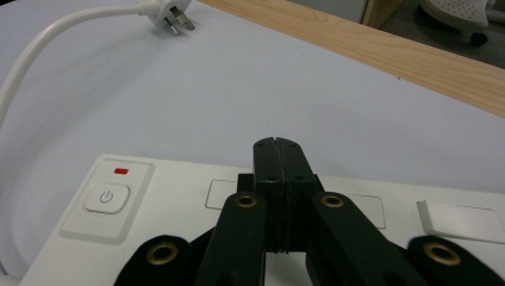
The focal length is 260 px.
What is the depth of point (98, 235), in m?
0.10
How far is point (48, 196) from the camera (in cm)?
14.4
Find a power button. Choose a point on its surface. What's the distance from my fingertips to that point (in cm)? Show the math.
Where the fingertips would meet: pixel (272, 157), depth ≈ 11.2 cm
Power button: pixel (107, 198), depth ≈ 11.2 cm
Ahead = object depth − fingertip depth = 11.2 − 11.2 = 0.0 cm
Right of the fingertips ≈ -7.2 cm
Down from the fingertips ≈ 1.8 cm
Distance = √(ahead² + right² + down²) = √(0.0² + (-7.2)² + 1.8²) = 7.4 cm
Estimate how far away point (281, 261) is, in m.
0.09
